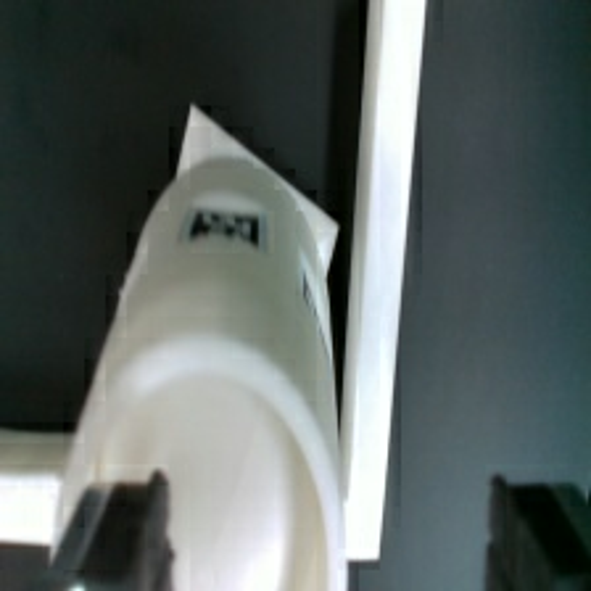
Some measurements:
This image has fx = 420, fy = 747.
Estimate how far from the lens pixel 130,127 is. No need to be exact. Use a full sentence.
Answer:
From where the picture was taken, pixel 130,127 is about 22 cm away.
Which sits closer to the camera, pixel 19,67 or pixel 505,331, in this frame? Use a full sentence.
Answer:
Of pixel 19,67 and pixel 505,331, nearest the camera position is pixel 19,67.
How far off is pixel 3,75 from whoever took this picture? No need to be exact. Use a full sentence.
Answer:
The estimated depth of pixel 3,75 from the camera is 21 cm.
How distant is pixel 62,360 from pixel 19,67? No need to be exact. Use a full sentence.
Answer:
Going straight from pixel 19,67 to pixel 62,360 covers 9 cm.
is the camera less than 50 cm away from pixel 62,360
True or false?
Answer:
True.
